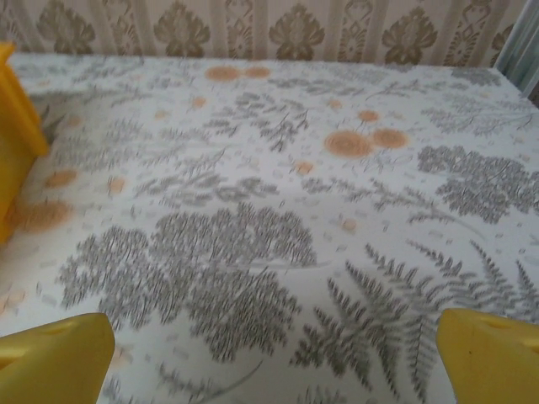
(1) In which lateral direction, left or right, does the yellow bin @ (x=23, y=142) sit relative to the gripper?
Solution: left
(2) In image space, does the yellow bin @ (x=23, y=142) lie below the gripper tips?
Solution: no
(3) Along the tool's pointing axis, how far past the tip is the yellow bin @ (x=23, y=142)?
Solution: about 17.6 centimetres
